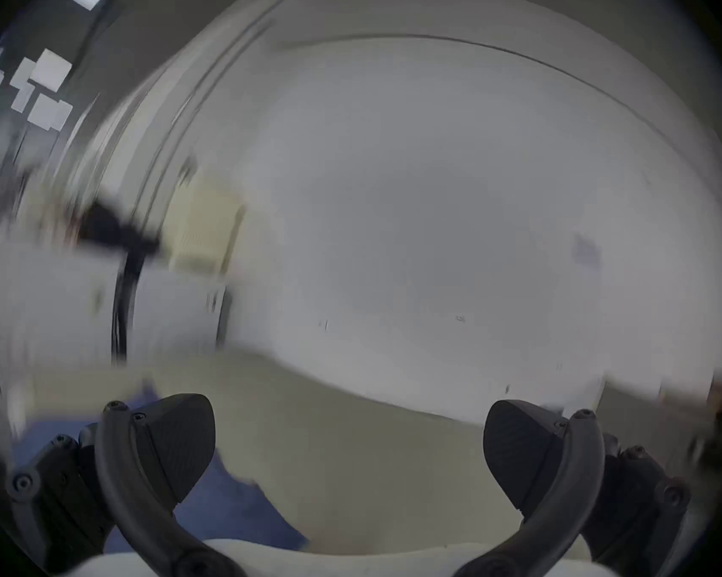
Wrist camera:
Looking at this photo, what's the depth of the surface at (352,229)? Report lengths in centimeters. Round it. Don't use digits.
one hundred twenty-four centimetres
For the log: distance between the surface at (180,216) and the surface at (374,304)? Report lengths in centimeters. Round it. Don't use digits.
one hundred fourteen centimetres
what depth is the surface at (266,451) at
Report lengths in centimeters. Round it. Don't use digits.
fifty-two centimetres
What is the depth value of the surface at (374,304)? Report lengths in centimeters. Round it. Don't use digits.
one hundred seventeen centimetres
